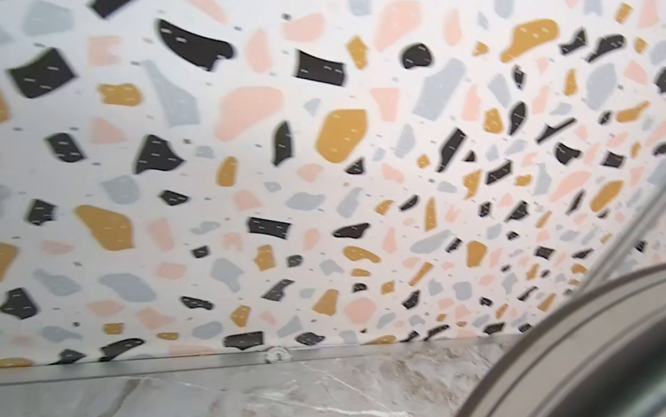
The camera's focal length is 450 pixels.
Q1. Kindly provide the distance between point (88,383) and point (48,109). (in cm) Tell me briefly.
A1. roughly 29.7 centimetres

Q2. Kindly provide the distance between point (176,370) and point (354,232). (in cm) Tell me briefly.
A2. roughly 28.7 centimetres

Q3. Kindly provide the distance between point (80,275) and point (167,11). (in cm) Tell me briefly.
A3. roughly 27.8 centimetres

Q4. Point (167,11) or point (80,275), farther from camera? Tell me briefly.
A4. Point (80,275) is more distant.

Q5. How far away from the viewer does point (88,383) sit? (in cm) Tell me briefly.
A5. It's roughly 56.8 centimetres from the lens.

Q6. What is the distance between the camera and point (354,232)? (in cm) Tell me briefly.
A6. About 61.8 centimetres from the camera.

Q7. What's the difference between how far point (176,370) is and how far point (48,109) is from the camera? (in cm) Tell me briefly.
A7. Around 18.0 centimetres, I think.

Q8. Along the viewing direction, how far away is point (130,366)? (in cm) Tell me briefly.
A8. Depth: 61.1 centimetres.

